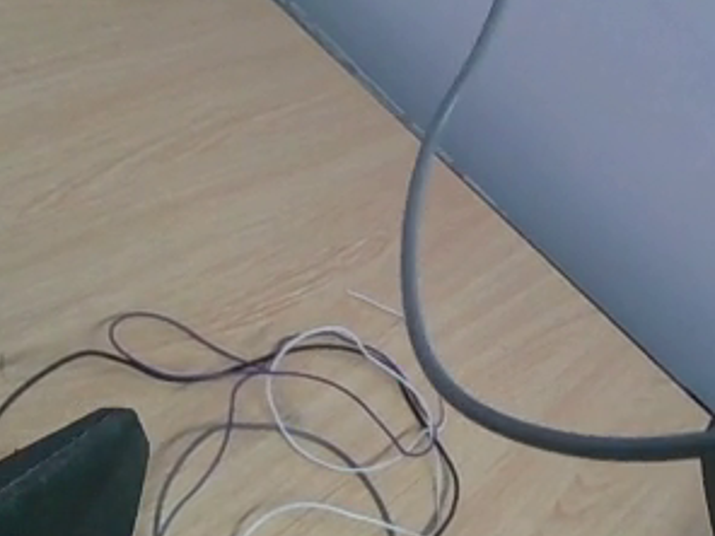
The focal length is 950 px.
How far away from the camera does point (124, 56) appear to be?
654 millimetres

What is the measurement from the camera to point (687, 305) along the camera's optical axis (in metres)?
0.76

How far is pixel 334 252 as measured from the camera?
62.1 cm

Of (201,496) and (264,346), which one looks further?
(264,346)

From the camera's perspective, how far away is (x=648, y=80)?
28.21 inches

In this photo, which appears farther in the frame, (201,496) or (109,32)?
(109,32)

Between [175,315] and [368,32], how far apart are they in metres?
0.41

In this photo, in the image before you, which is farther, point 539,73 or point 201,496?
point 539,73

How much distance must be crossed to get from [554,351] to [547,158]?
196 mm

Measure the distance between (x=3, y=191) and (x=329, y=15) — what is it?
411 mm

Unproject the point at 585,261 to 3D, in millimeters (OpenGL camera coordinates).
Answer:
(194, 4, -798)

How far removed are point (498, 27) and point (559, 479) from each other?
0.37 m

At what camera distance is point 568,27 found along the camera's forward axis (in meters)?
0.74

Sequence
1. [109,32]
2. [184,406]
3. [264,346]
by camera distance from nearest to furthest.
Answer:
[184,406] < [264,346] < [109,32]

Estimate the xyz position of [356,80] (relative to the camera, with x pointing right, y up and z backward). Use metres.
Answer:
(0.000, 0.150, -0.778)

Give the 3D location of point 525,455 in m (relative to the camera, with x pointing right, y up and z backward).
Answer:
(0.104, -0.116, -0.575)

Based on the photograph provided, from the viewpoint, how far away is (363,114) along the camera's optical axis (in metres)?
0.75

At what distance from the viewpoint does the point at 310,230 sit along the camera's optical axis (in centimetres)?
62.4

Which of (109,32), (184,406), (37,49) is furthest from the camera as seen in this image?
(109,32)

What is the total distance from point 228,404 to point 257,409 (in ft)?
0.05

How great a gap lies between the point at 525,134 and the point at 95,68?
1.133ft

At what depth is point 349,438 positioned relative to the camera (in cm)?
52.0

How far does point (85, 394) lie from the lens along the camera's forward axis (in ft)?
1.52
